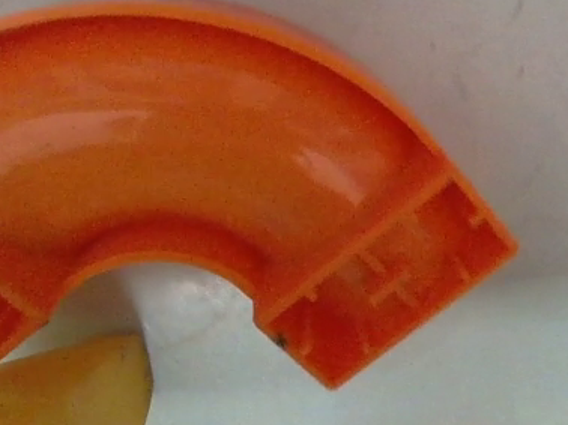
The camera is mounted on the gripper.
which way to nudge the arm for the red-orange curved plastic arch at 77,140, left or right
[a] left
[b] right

a

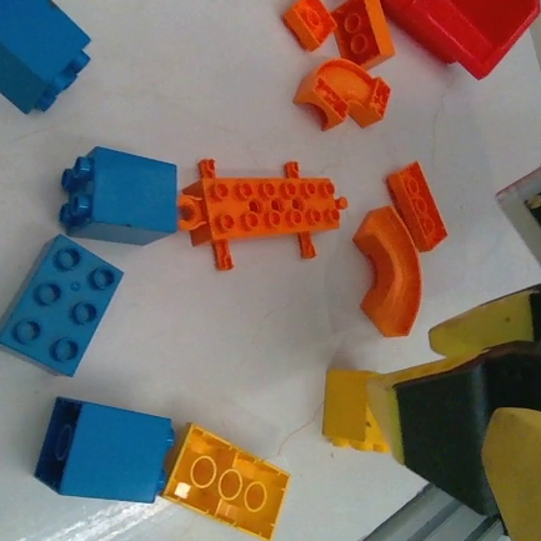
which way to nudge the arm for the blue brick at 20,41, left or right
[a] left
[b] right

a

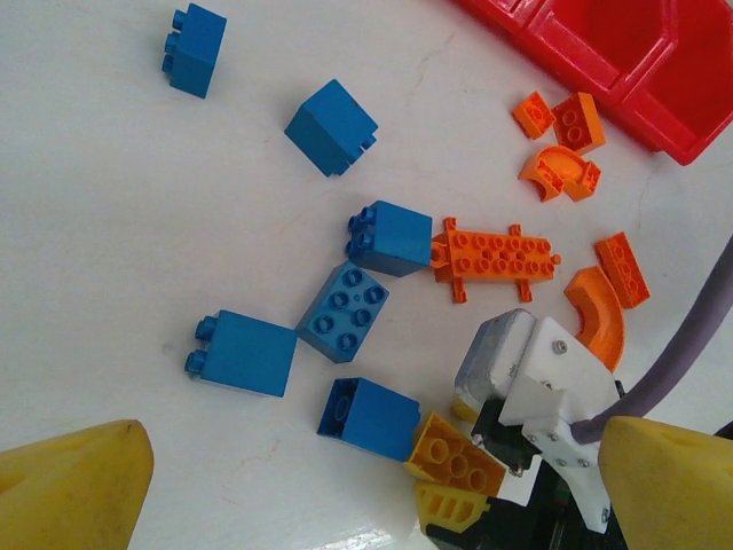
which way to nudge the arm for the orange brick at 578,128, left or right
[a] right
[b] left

a

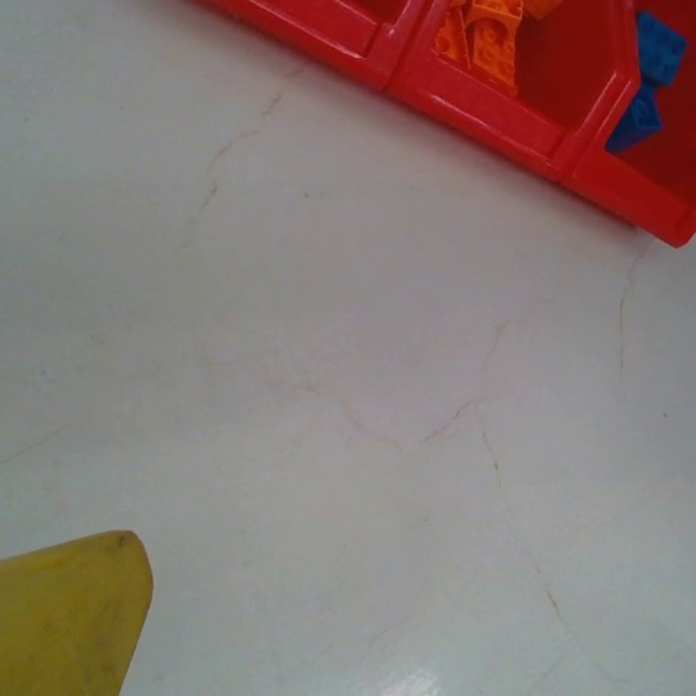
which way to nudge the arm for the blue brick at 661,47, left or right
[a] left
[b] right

b

